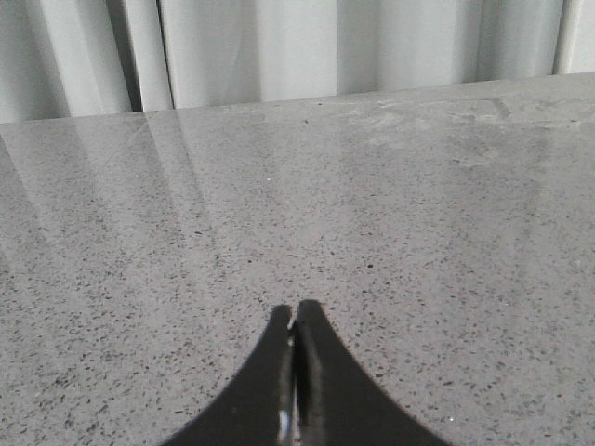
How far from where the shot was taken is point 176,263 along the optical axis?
0.956 feet

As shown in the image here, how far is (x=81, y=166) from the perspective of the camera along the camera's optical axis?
46.6cm

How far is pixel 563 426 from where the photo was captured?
0.171 metres

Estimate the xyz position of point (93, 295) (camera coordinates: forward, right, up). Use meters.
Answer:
(0.268, -0.117, -0.049)

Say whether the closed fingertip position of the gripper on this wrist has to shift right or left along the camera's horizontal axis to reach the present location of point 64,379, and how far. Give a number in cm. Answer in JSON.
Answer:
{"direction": "left", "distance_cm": 10.9}

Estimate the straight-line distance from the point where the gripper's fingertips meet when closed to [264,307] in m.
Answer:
0.133

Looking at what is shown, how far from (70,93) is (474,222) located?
22.60 inches

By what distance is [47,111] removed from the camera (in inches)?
26.43

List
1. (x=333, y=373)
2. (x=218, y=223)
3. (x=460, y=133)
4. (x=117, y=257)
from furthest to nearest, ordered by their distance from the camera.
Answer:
(x=460, y=133) → (x=218, y=223) → (x=117, y=257) → (x=333, y=373)

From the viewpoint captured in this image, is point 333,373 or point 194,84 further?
point 194,84

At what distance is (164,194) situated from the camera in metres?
0.389

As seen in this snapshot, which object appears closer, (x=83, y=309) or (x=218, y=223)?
(x=83, y=309)

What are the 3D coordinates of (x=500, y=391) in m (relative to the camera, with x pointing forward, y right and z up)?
(0.188, 0.084, -0.073)

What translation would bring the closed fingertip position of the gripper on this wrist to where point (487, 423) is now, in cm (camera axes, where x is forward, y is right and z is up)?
(6.0, 7.1, -4.8)

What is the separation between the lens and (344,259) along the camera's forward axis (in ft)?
0.919

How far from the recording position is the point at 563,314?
223mm

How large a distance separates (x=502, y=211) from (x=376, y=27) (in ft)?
1.250

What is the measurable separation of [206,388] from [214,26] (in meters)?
0.515

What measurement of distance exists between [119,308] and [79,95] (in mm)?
483

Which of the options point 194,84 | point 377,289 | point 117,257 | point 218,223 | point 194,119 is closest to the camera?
point 377,289

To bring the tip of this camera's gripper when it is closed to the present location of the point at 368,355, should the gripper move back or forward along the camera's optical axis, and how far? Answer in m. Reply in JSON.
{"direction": "forward", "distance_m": 0.094}

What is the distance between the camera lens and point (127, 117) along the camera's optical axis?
61.8 cm

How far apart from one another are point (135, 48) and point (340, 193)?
399 millimetres

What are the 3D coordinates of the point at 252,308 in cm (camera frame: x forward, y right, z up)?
(24.6, -2.3, -5.2)

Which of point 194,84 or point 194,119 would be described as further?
point 194,84

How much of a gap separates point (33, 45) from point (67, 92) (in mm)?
74

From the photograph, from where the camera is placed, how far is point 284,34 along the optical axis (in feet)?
1.995
